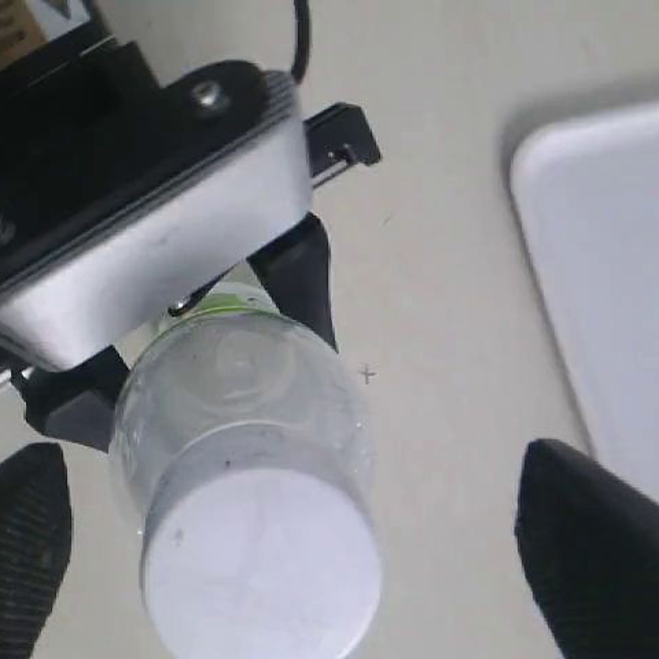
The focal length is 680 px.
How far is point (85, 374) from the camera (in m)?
0.212
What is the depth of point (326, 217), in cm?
35.1
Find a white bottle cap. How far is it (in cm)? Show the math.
Position in the image: (261, 566)
Edges: (144, 541), (375, 541)
Apparent span = 375 - 144 = 231 px
Actual span ≈ 3.8 cm
Depth = focal length * actual span / apparent span = 680 * 3.8 / 231 = 11.2 cm
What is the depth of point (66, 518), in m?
0.118
